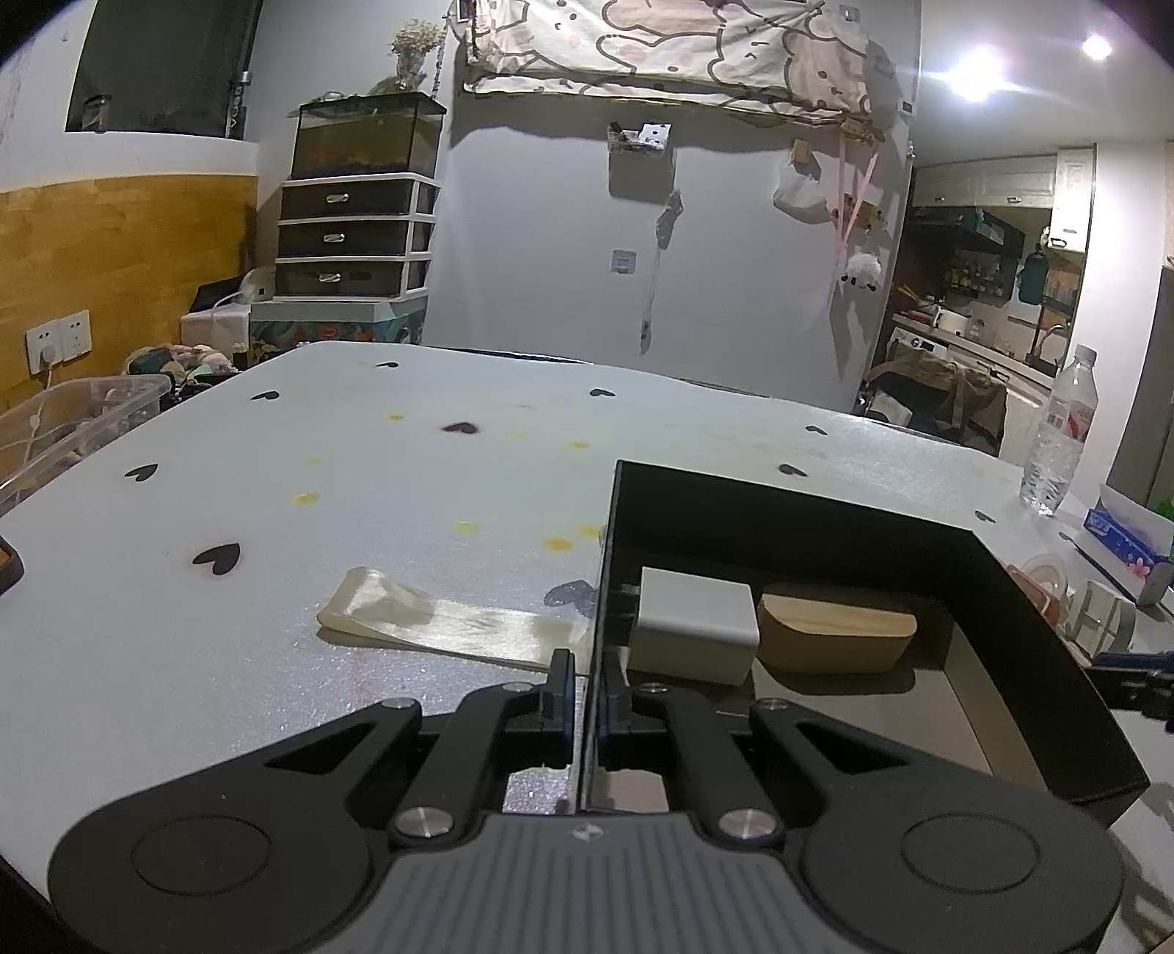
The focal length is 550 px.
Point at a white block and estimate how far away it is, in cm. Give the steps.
Position in the image: (693, 622)
Edges: (636, 618), (759, 640)
Size in the image = sqrt((759 - 636)^2 + (640 - 618)^2) = 125 px
True size ≈ 5.1 cm
Distance from the camera = focal length * true size / size in the image = 550 * 5.1 / 125 = 22.4 cm
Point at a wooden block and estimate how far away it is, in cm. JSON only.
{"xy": [836, 632], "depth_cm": 22.6}
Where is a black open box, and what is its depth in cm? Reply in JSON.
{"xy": [792, 515], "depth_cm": 24.9}
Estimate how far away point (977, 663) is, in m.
0.22
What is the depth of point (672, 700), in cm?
9.8
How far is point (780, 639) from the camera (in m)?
0.23
